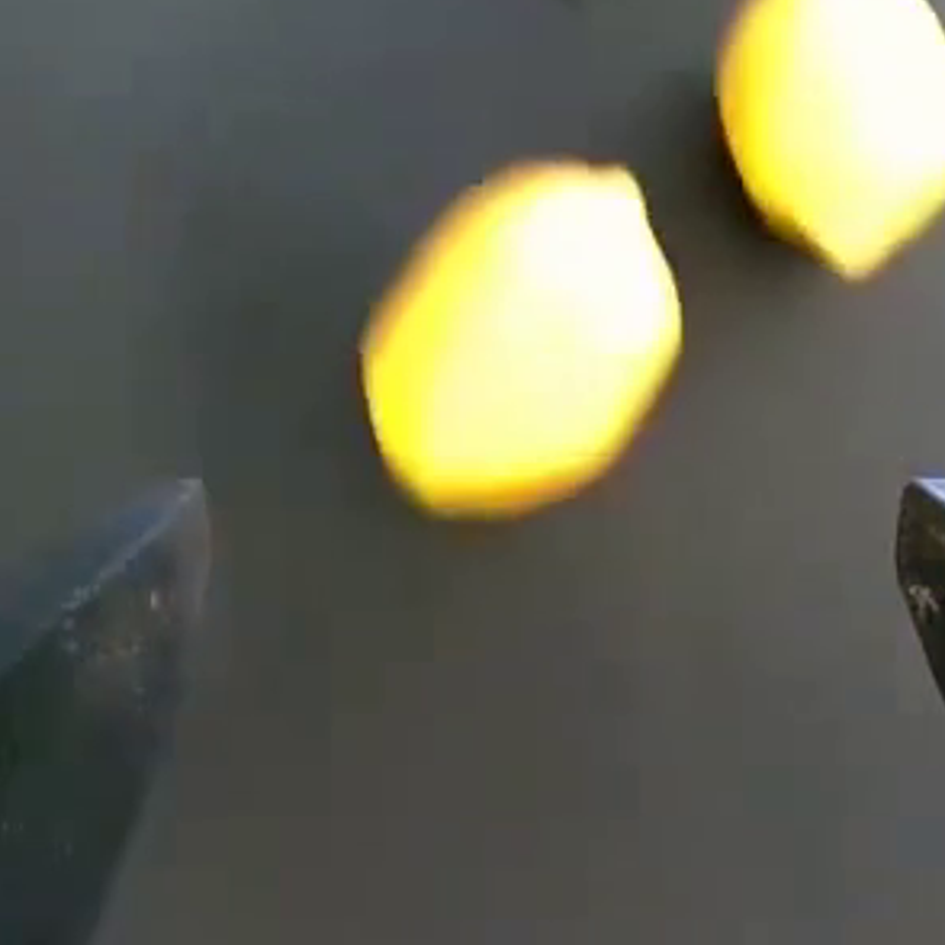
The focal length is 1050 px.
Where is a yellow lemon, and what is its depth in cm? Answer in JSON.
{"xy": [525, 319], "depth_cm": 19.4}
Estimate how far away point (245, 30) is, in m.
0.254
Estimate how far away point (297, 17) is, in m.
0.257
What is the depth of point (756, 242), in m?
0.256
